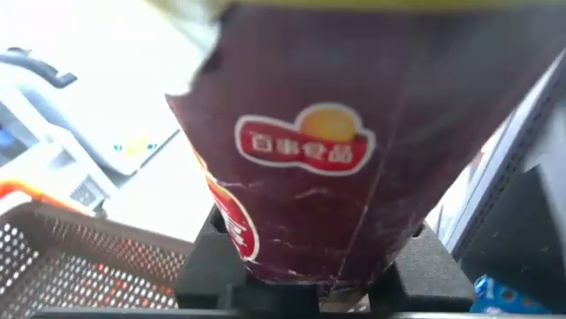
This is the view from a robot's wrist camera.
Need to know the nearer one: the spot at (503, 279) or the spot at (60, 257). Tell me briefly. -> Going with the spot at (60, 257).
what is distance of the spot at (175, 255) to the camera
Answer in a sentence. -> It's roughly 330 mm from the lens.
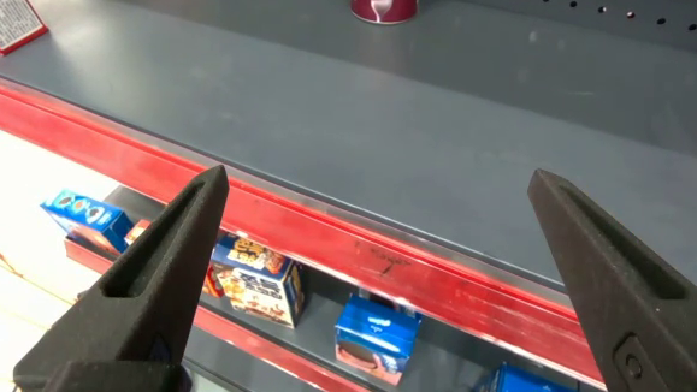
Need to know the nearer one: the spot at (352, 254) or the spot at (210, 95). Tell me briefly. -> Going with the spot at (352, 254).
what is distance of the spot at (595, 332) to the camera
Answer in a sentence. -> It's roughly 90 mm from the lens.
